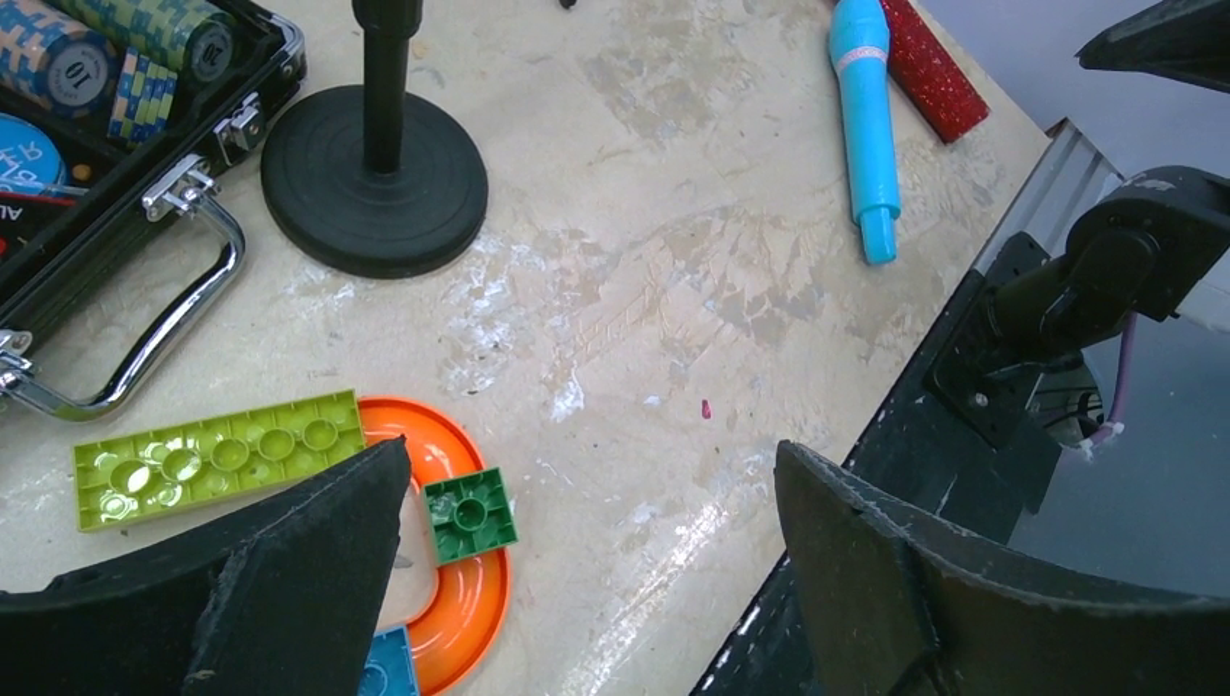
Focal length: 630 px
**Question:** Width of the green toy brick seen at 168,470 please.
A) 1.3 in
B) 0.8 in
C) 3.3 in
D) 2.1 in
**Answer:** A) 1.3 in

